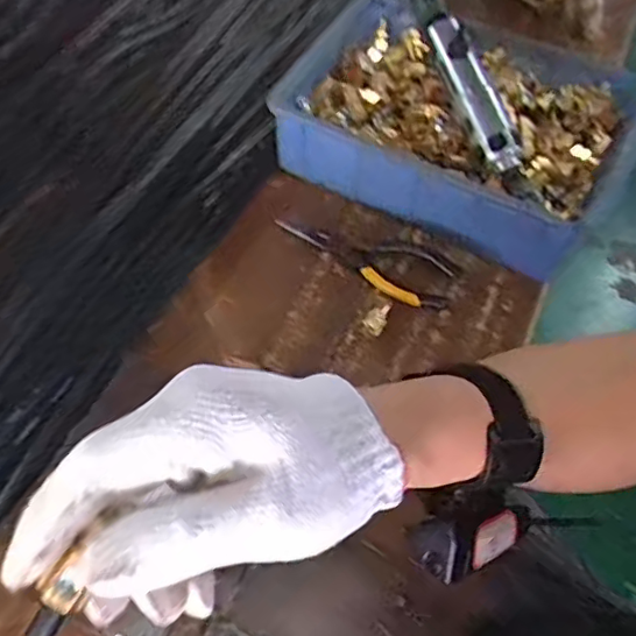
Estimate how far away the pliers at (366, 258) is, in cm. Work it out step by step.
Edges: (277, 219), (455, 277)
True size across the view ~ 16.8 cm
Apparent size = sqrt((455 - 277)**2 + (277 - 219)**2) = 187 px
Focal length ~ 660 px
Distance = focal length * true size / apparent size = 660 * 16.8 / 187 = 59.3 cm
